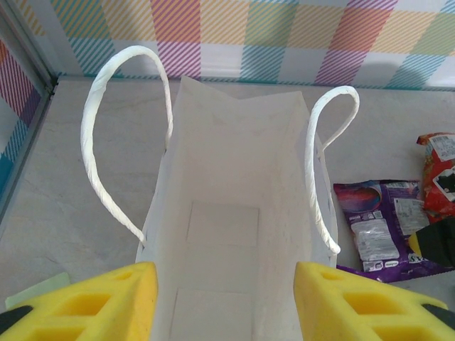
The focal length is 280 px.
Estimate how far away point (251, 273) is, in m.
0.421
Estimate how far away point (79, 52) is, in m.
0.572
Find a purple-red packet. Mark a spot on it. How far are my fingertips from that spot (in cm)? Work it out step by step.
Where the fingertips would meet: at (225, 276), depth ≈ 9.3 cm
Purple-red packet: at (382, 209), depth ≈ 44.6 cm
Forward = object depth - fingertip depth = 44.6 - 9.3 = 35.3 cm
Right of the fingertips ≈ 25.6 cm
Down from the fingertips ≈ 2.7 cm
Straight-line distance = √(forward² + right² + down²) = √(35.3² + 25.6² + 2.7²) = 43.7 cm
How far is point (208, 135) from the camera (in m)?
0.299
